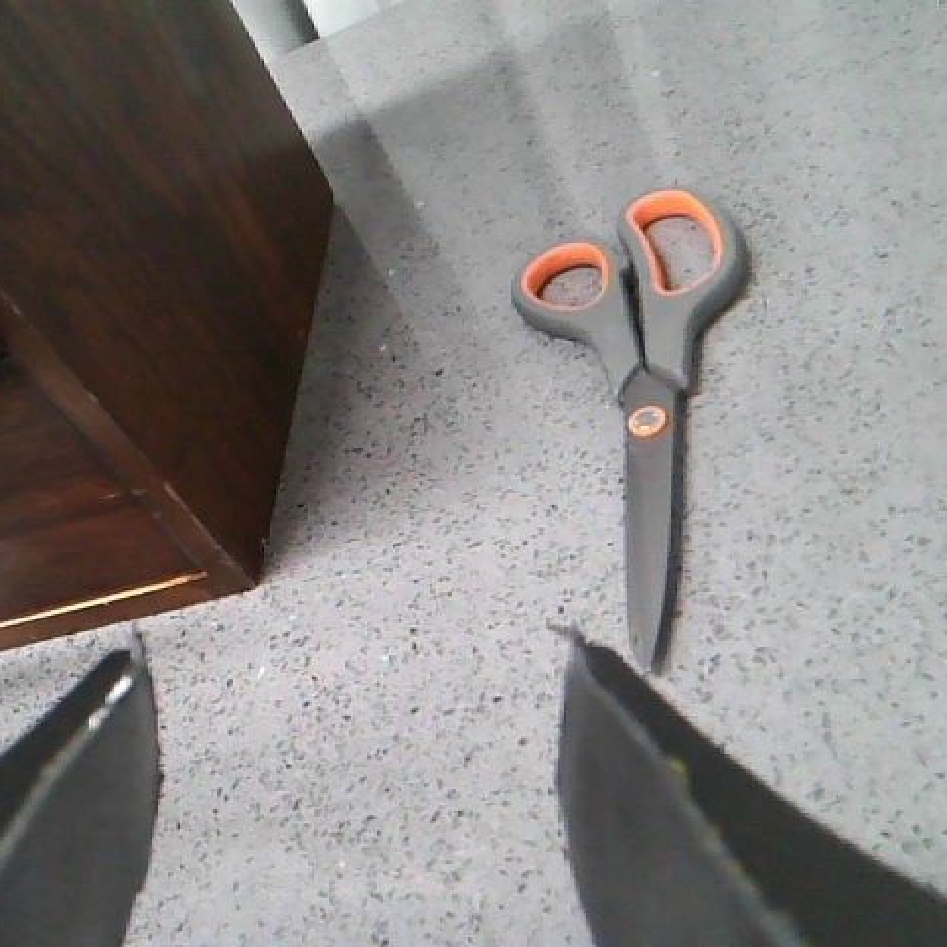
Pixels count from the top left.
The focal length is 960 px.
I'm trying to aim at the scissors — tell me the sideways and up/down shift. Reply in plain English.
8.2 centimeters to the right and 0.8 centimeters up in the end effector's frame.
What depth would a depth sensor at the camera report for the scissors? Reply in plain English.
Its depth is about 27.4 centimeters.
